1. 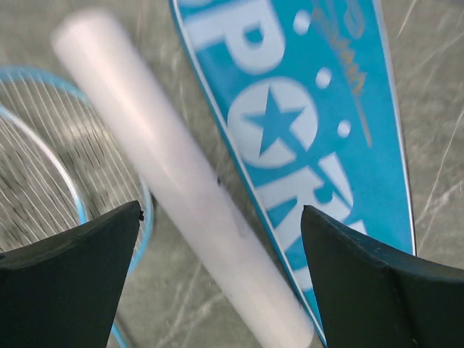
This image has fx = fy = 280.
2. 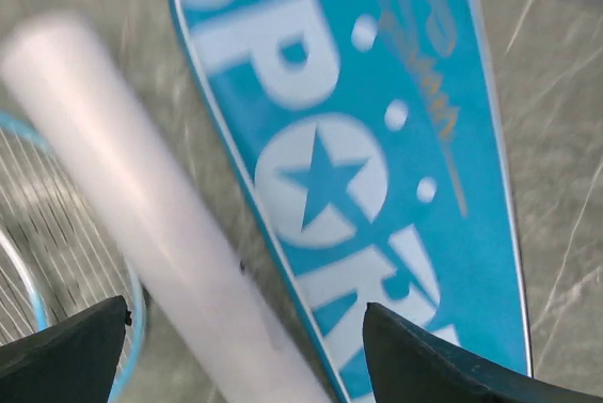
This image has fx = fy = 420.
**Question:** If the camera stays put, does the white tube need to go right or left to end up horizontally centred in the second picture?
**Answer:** Right

